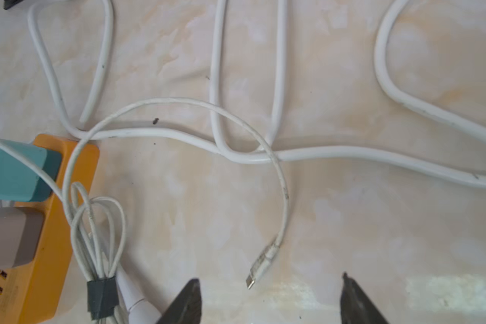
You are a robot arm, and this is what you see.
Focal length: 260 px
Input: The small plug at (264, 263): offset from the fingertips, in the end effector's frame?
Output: Left: 0.6 cm; down: 5.6 cm; forward: 6.4 cm
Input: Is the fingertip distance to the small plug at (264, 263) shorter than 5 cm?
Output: No
